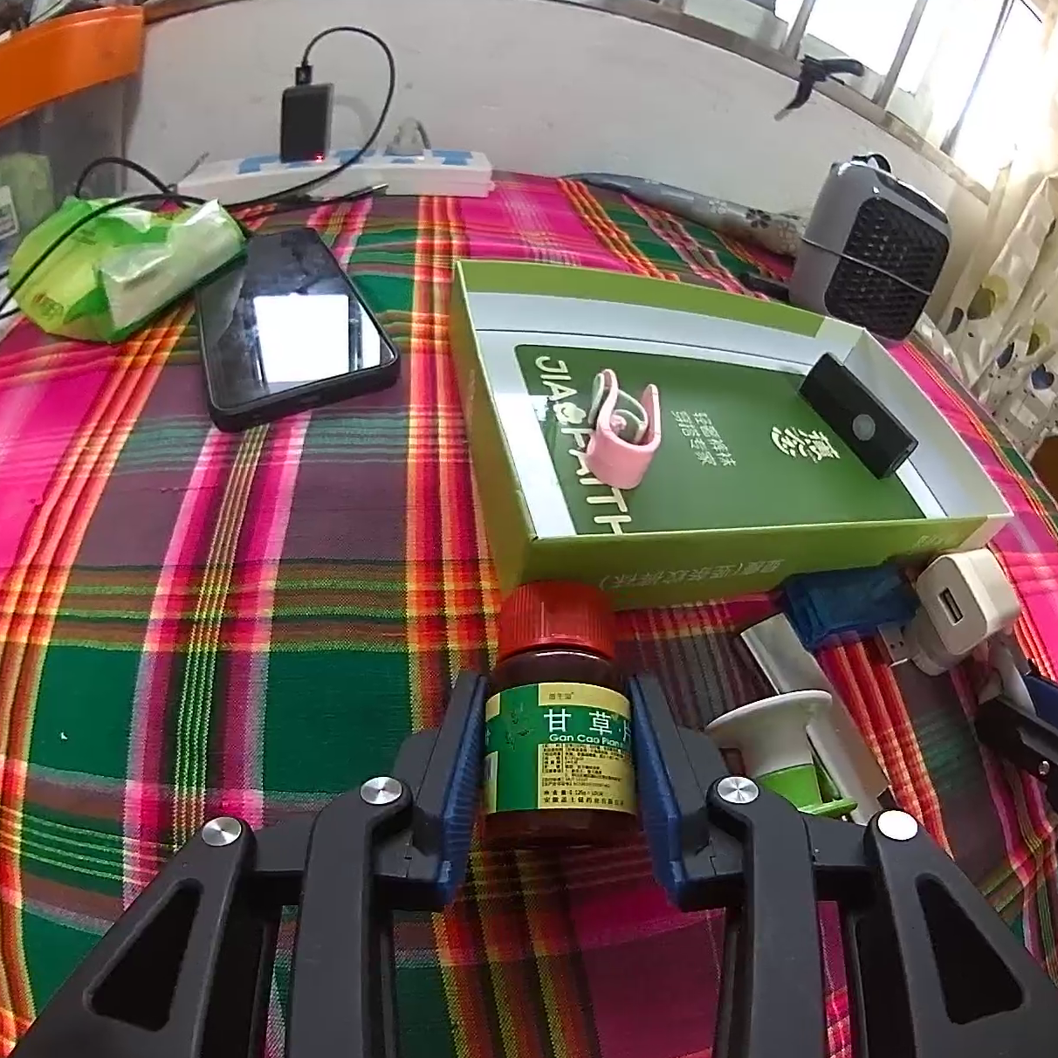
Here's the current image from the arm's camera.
Operator: What's the brown medicine bottle's width?
Robot: Something like 0.029 m.
Operator: the depth at the green box?
Robot: Roughly 0.192 m.
Operator: Please report the distance between the lens and the phone located at (290, 335).
Robot: I'd say 0.184 m.
